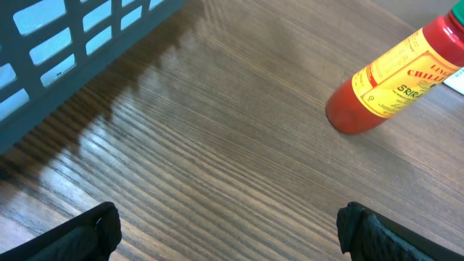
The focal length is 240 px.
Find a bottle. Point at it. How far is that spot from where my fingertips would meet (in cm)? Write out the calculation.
Where the fingertips would meet: pixel (230, 214), depth ≈ 9.5 cm
Bottle: pixel (395, 69), depth ≈ 21.0 cm
Ahead = object depth − fingertip depth = 21.0 − 9.5 = 11.5 cm
Right of the fingertips ≈ 14.7 cm
Down from the fingertips ≈ -9.0 cm
Distance = √(ahead² + right² + down²) = √(11.5² + 14.7² + (-9.0)²) = 20.7 cm
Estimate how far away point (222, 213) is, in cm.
19.4
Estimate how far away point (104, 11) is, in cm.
16.1
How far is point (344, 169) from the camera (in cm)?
25.8
